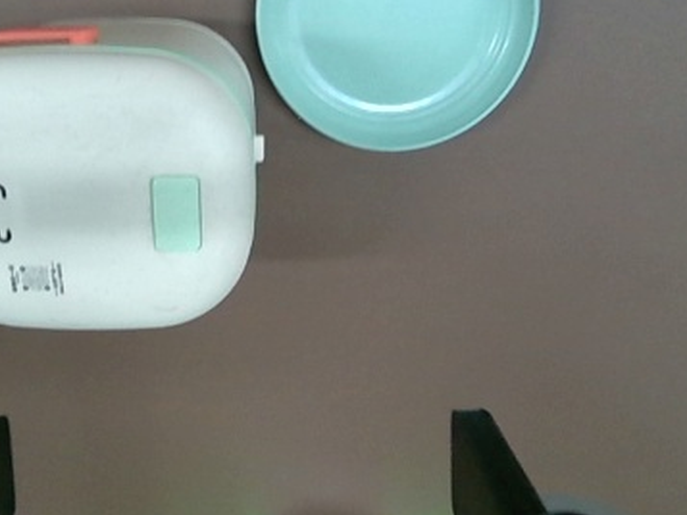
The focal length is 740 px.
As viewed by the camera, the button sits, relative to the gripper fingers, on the left.
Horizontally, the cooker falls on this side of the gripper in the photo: left
